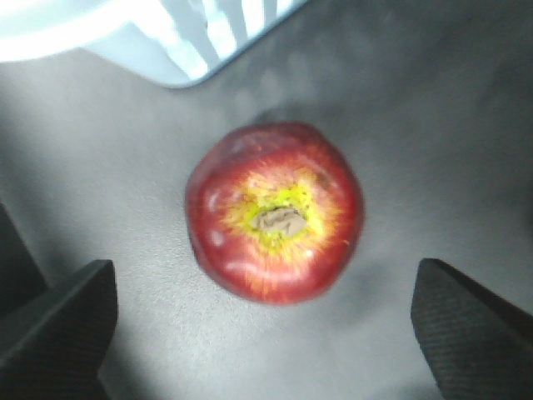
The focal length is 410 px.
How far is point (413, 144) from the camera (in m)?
0.21
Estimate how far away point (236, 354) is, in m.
0.21
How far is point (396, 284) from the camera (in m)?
0.21
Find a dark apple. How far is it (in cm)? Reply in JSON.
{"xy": [275, 199], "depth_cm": 13.0}
